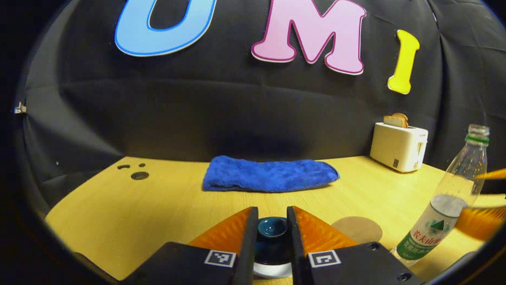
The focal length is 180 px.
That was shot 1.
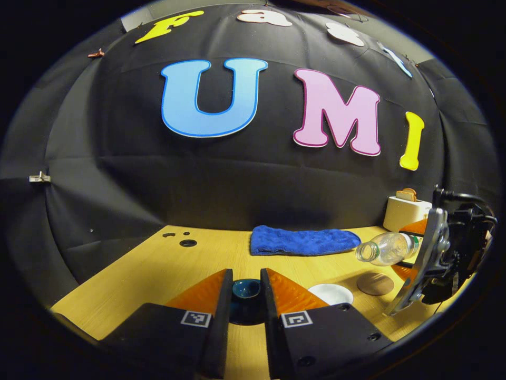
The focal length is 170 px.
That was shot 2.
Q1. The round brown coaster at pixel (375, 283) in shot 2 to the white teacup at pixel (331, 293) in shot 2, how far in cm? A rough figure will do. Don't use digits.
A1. Thirteen centimetres.

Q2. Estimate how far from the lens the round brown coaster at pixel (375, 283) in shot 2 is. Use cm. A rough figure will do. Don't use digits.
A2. Twenty-five centimetres.

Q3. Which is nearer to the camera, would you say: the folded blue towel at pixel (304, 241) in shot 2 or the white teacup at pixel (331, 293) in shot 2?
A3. The white teacup.

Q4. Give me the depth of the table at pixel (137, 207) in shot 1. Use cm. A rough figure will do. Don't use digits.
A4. Twenty-eight centimetres.

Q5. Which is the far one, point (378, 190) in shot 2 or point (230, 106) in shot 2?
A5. Point (378, 190) in shot 2.

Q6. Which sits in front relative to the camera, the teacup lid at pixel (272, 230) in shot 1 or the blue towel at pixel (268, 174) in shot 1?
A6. The teacup lid.

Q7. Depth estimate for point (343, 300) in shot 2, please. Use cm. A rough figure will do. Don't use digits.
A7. Twenty-one centimetres.

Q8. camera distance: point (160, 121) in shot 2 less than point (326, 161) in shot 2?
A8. Yes.

